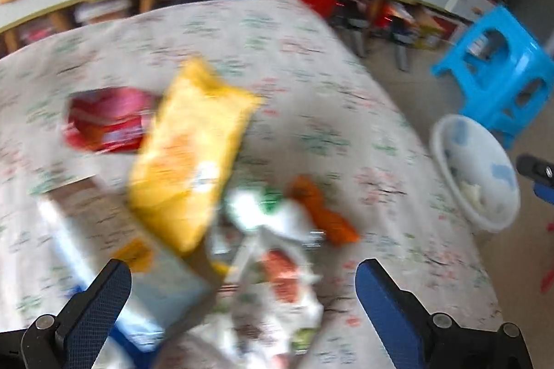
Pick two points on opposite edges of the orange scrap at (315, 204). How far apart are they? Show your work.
Physical size: about 6.6 cm
Edge pixels: (294, 180), (349, 243)
Apparent size = sqrt((349 - 294)^2 + (243 - 180)^2) = 84 px
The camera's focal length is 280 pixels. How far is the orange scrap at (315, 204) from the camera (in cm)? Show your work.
Distance from the camera = focal length * physical size / apparent size = 280 * 6.6 / 84 = 22.0 cm
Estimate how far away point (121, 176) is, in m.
0.22
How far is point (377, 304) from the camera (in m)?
0.08
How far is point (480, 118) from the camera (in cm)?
70.8
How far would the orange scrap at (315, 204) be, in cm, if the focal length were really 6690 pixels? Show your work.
Distance from the camera = focal length * physical size / apparent size = 6690 * 6.6 / 84 = 525.6 cm
